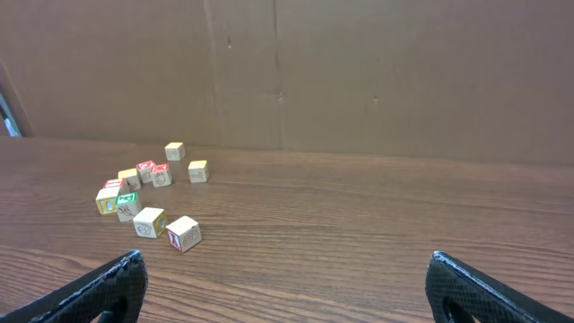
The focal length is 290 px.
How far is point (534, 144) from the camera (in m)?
0.522
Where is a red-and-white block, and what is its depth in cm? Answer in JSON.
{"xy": [160, 170], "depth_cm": 52.1}
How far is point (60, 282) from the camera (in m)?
0.334
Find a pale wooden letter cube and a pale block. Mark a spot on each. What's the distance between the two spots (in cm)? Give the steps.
Pale wooden letter cube: pixel (184, 233), depth ≈ 36.2 cm
Pale block: pixel (150, 220), depth ≈ 38.7 cm
Offset in the image plane ≈ 5.6 cm
Depth offset = 38.7 - 36.2 = 2.5 cm
Straight-line distance = √(offset in the image plane² + depth offset²) = √(5.6² + 2.5²) = 6.1 cm
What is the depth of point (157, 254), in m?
0.370
